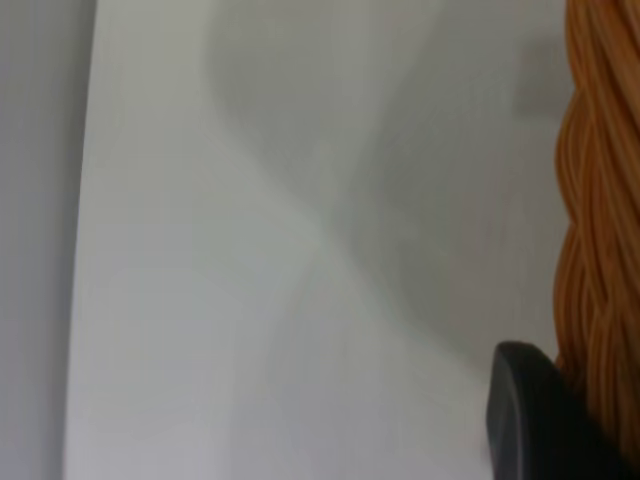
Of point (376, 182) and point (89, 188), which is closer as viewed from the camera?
point (376, 182)

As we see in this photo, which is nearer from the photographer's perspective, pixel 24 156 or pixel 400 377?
pixel 400 377

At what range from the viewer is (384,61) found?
24.7 centimetres

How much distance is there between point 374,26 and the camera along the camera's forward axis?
25.0 centimetres

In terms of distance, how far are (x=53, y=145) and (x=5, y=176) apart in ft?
0.105

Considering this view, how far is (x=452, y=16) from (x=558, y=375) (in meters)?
0.164

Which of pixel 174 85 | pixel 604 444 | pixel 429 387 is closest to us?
pixel 604 444

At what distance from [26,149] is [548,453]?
1.144ft

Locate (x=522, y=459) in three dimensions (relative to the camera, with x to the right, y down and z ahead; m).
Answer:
(0.028, 0.030, 0.087)

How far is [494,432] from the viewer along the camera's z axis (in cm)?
12.6

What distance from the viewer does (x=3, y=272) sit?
1.186 feet

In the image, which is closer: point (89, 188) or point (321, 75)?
point (321, 75)

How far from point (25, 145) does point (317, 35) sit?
0.195 metres

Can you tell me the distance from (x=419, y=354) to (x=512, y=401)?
0.131m

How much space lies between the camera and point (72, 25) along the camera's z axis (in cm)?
35.6

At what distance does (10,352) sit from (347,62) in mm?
265

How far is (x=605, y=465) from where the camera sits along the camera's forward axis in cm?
8.5

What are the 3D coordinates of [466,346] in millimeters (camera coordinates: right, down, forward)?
(52, 37, 228)

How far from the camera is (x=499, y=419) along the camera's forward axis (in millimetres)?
122

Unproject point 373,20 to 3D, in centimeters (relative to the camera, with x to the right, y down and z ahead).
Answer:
(1.9, -9.2, 25.0)

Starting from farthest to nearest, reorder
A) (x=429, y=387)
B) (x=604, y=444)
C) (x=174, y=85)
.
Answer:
(x=174, y=85), (x=429, y=387), (x=604, y=444)

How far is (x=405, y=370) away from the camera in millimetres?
241

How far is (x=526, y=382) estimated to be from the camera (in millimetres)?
108
